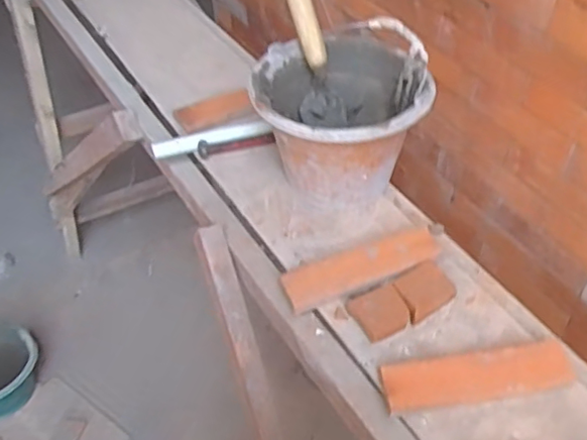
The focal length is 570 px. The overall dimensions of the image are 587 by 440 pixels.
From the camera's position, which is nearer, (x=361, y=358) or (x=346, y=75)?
(x=361, y=358)

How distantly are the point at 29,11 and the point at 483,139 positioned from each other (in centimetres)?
116.6

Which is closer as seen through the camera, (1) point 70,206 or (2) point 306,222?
(2) point 306,222

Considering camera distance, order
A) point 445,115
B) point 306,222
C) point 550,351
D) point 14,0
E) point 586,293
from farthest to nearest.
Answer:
point 14,0, point 445,115, point 586,293, point 306,222, point 550,351

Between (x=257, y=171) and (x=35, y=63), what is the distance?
93.1cm

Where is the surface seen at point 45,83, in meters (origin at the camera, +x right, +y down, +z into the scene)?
(-0.643, -0.354, 1.637)

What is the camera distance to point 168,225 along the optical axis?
82.39 inches

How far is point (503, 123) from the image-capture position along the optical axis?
97.6 cm

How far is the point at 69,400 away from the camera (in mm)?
1688

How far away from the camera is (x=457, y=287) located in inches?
29.02

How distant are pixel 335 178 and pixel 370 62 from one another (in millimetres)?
215

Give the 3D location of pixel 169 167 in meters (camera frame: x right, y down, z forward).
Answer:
(-0.199, -0.084, 0.981)

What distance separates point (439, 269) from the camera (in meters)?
0.74

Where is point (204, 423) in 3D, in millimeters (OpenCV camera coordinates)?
(-253, 585, 1634)

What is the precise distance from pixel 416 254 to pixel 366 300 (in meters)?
0.10

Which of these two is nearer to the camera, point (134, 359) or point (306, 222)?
point (306, 222)

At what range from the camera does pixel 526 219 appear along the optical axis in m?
1.01

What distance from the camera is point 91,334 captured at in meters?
2.02

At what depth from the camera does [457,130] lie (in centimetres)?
109.6

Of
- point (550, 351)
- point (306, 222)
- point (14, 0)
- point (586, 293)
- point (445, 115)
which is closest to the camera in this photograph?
point (550, 351)

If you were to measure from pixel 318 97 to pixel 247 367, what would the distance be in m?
0.42

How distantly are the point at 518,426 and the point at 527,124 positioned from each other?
0.53m

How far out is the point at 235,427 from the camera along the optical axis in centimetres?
161.5
